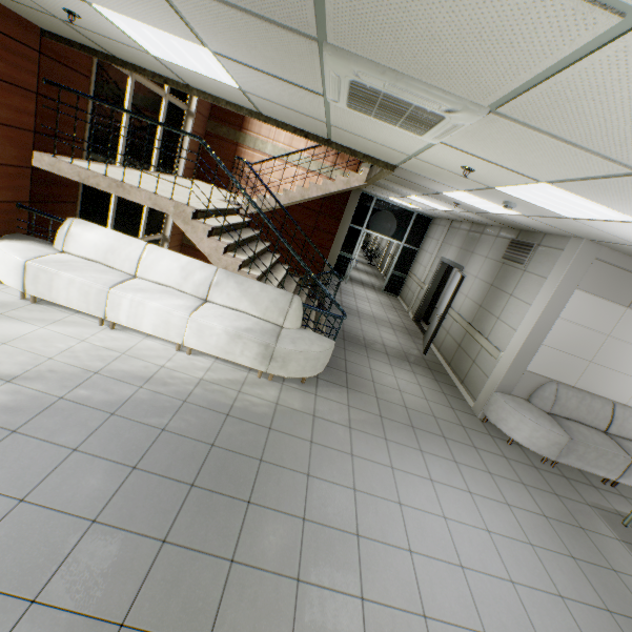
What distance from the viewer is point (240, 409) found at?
3.98 metres

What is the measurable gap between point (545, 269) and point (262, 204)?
5625 mm

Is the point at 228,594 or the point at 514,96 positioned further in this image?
the point at 228,594

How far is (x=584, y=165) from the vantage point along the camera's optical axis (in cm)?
217

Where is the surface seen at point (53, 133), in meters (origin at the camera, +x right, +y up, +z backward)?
(-3.97, 2.76, -5.14)

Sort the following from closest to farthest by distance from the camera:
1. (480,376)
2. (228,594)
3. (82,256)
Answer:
1. (228,594)
2. (82,256)
3. (480,376)

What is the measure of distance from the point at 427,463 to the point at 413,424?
794 mm

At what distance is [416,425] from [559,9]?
478 centimetres

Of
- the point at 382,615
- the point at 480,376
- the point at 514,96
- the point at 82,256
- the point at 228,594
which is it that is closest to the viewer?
the point at 514,96

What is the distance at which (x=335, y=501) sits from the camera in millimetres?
3216

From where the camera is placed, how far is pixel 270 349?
4.53 meters

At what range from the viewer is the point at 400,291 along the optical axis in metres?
13.4

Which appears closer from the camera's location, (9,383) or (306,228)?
(9,383)

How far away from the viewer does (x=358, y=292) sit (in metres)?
11.9

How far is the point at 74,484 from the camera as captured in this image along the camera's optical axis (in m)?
2.56

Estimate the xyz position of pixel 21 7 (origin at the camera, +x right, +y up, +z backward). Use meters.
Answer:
(-3.20, 3.34, -3.70)

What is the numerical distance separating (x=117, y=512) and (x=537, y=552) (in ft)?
13.2

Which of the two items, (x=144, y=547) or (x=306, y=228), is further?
(x=306, y=228)

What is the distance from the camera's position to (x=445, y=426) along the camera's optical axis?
5.24 meters

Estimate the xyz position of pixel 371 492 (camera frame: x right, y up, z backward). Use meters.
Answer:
(0.58, -1.82, -3.46)

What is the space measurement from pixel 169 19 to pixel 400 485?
4596 mm

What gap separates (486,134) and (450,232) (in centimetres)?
865

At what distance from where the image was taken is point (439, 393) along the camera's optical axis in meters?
6.29
